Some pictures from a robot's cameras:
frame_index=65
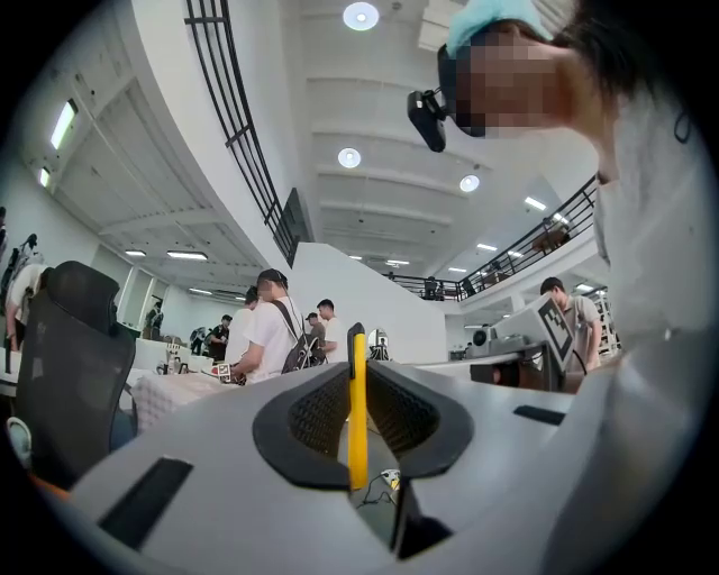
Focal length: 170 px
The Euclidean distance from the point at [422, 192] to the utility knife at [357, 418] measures 6.1 m.
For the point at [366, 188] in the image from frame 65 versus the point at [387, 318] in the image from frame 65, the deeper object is the point at [366, 188] in the image from frame 65.
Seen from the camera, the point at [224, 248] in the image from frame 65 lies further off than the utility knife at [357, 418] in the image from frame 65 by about 2.8 m.
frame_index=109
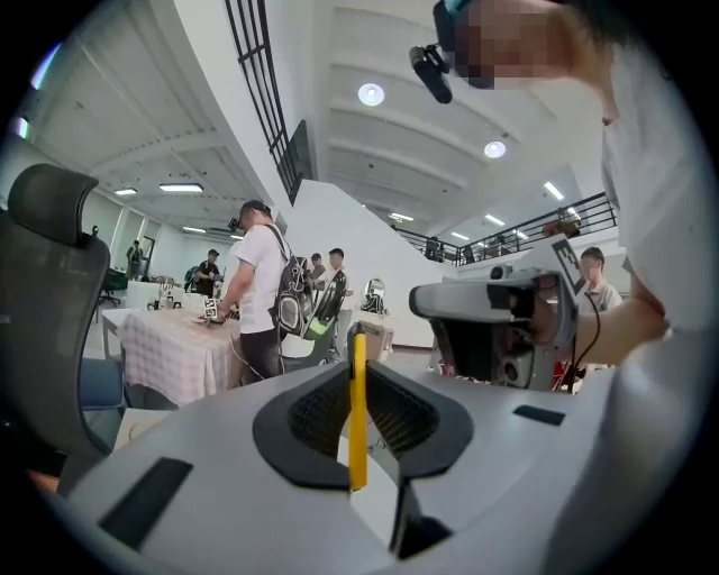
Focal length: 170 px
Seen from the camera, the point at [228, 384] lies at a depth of 0.7 m.
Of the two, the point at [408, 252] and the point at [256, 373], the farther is the point at [408, 252].
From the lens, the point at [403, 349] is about 3.6 m away.
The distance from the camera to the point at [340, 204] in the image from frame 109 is 3.8 m.
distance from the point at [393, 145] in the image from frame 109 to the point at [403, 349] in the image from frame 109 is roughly 5.7 m
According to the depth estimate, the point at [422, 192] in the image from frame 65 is 5.0 m from the camera.
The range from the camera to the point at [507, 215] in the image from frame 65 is 4.9 m.
